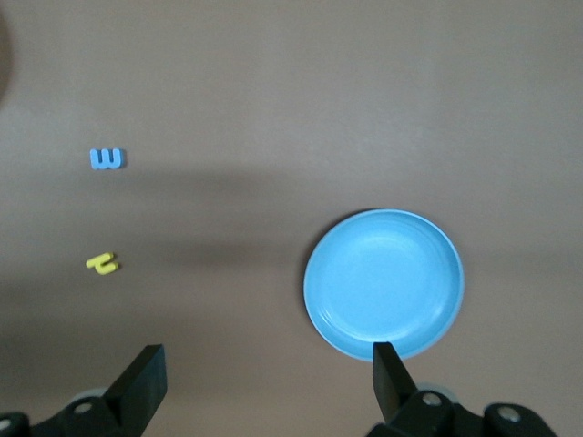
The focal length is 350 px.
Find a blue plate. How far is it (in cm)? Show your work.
Position in the image: (383, 281)
Endpoints: (304, 284), (463, 284)
Apparent size = 463 − 304 = 159 px
Physical size ≈ 19.5 cm
Depth = focal length × physical size ÷ apparent size = 350 × 19.5 ÷ 159 = 42.9 cm
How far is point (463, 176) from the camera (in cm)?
43.4
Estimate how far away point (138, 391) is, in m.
0.122
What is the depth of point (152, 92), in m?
0.417
